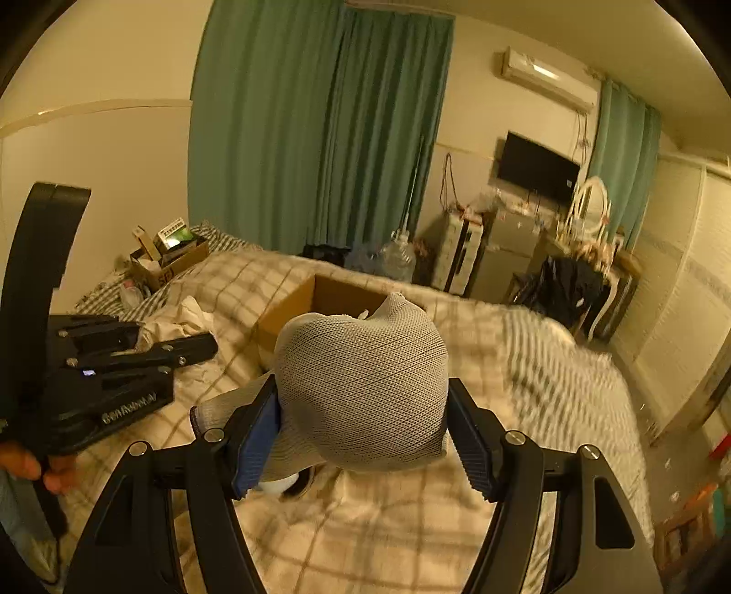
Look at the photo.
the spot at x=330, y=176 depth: 2277 millimeters
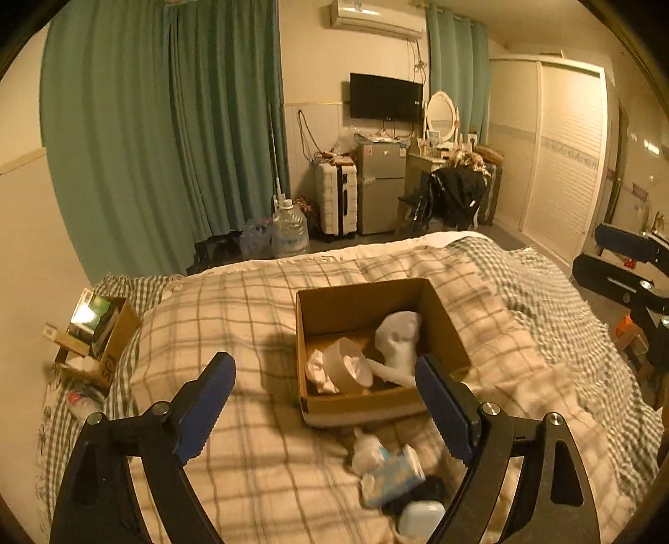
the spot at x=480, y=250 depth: 520 millimeters
